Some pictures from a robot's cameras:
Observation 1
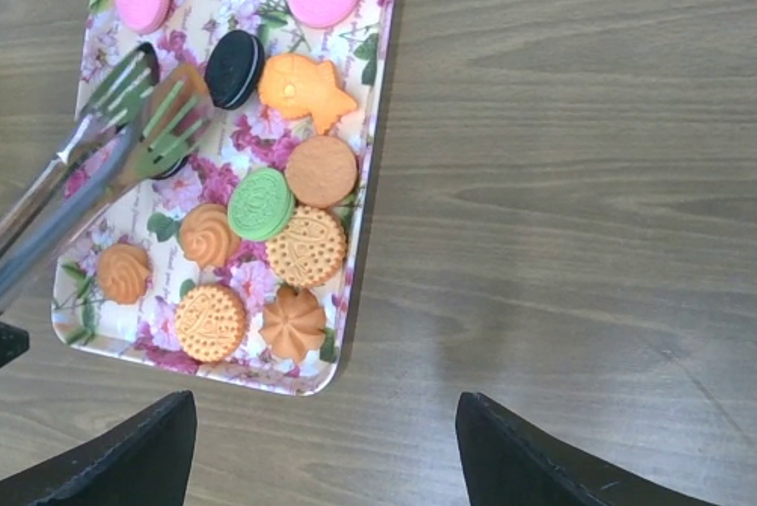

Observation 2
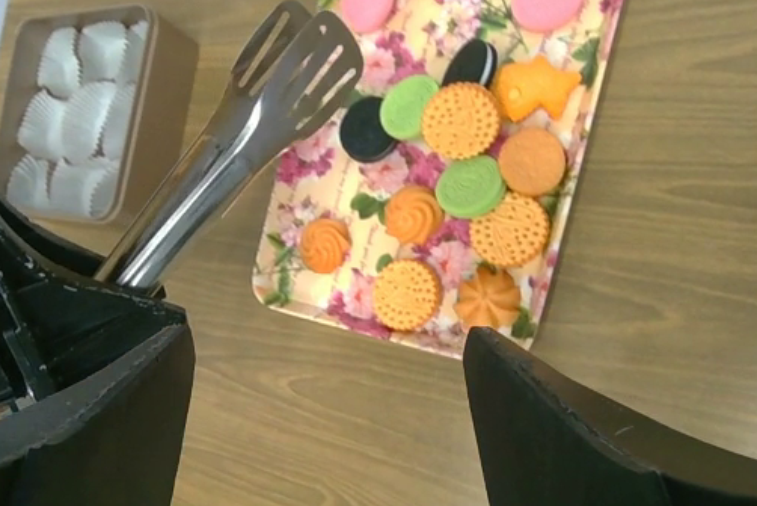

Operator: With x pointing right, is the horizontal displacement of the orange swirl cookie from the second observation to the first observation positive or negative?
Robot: negative
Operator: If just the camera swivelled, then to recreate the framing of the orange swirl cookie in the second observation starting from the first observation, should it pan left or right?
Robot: left
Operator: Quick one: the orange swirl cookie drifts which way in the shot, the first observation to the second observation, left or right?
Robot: right
